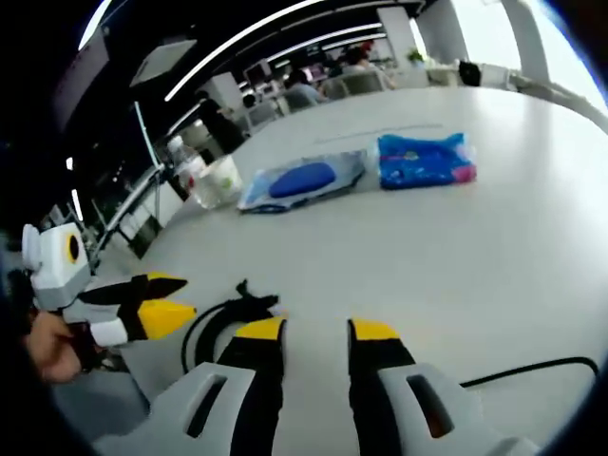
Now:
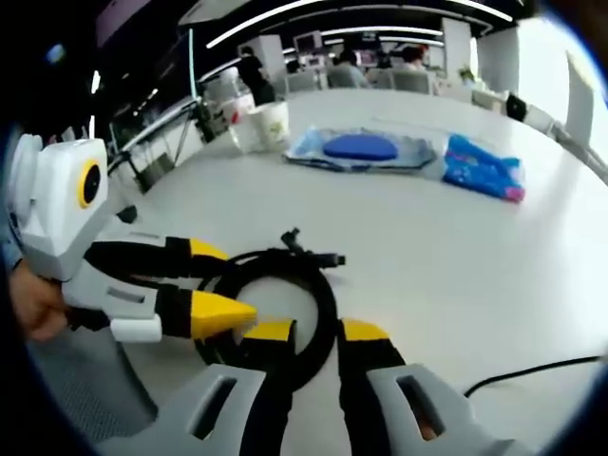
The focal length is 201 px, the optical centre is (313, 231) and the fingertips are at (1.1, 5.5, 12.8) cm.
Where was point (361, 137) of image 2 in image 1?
[302, 168]
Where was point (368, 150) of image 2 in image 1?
[308, 181]
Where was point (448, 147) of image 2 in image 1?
[380, 151]
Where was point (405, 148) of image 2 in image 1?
[342, 167]
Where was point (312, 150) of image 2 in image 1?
[260, 196]
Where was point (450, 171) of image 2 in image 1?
[386, 176]
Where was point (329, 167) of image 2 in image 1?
[274, 210]
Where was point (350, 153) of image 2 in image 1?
[292, 189]
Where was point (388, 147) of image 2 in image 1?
[326, 171]
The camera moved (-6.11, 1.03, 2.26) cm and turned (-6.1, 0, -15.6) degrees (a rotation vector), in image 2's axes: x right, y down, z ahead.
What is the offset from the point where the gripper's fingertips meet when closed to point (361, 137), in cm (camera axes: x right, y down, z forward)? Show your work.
In image 1: (302, 168)
Lens distortion: too large to triangulate
Depth ≈ 28.7 cm
Right of the camera ≈ 7.5 cm
Down from the camera ≈ -14.9 cm
From the fingertips = (right, down, depth) - fingertips = (7.5, -14.9, 28.7) - (1.1, 5.5, 12.8) = (6.4, -20.4, 15.9) cm
Between the fingers? no
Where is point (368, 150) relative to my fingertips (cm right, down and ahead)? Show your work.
In image 1: (308, 181)
Lens distortion: too large to triangulate
Depth ≈ 25.3 cm
Right of the camera ≈ 7.5 cm
Down from the camera ≈ -11.1 cm
From the fingertips = (right, down, depth) - fingertips = (7.5, -11.1, 25.3) - (1.1, 5.5, 12.8) = (6.4, -16.6, 12.5) cm
Between the fingers? no
